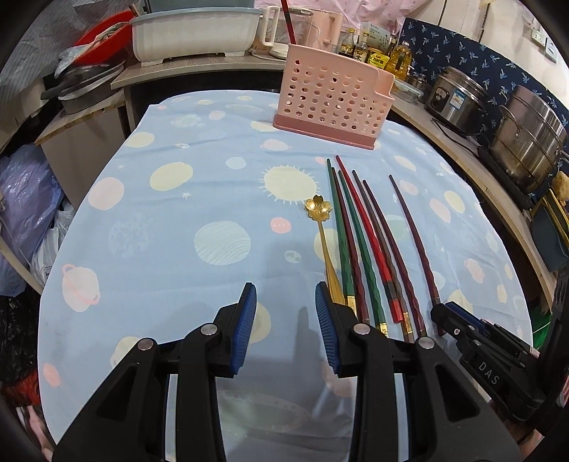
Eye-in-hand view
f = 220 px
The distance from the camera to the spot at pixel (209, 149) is 26cm.
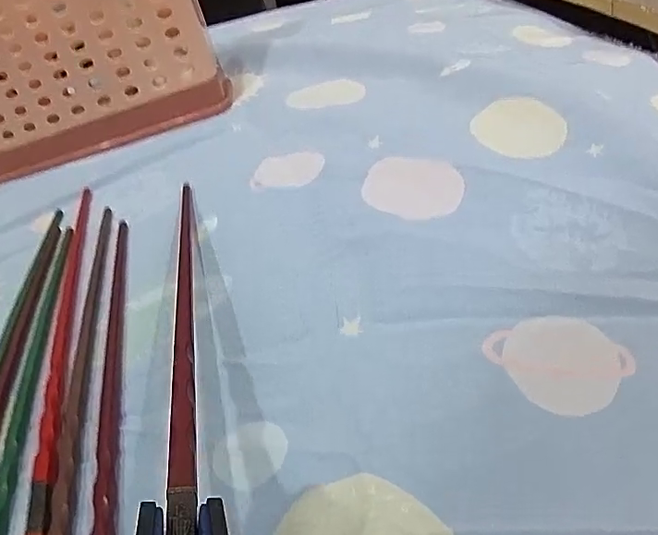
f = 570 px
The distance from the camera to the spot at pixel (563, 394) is 17cm.
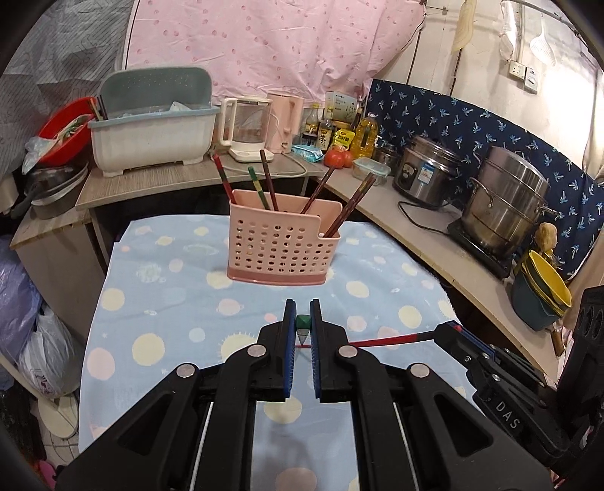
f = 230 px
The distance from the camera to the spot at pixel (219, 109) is 59cm.
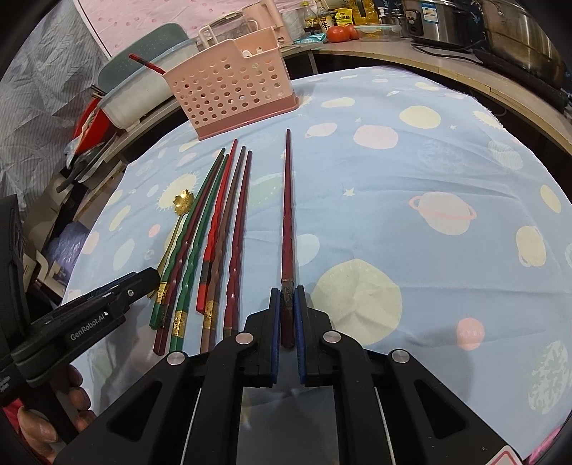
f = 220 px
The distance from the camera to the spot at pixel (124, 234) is 25cm.
